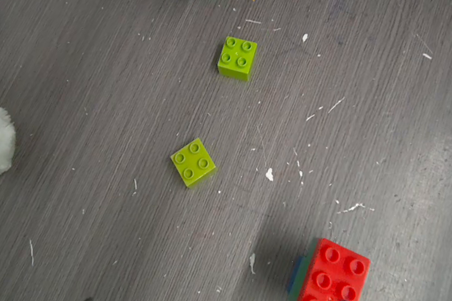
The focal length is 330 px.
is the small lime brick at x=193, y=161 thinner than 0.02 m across No
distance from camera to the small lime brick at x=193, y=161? 0.301 m
